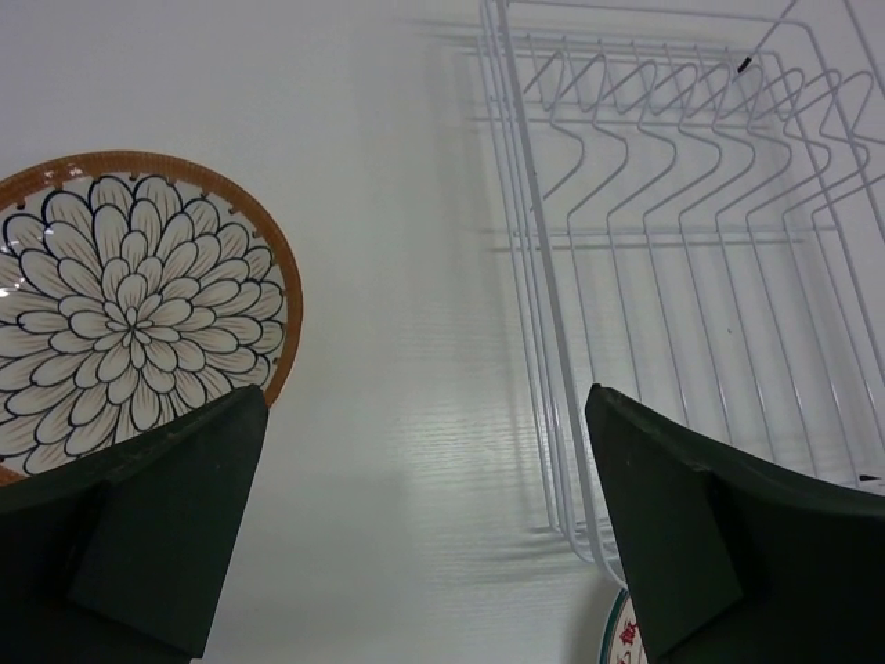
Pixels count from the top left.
For it to be horizontally centred in the picture, the dish rack located at (696, 231) would have to travel to the left.
direction to move the plate located at (152, 284) to reach the dish rack located at (696, 231), left or right: right
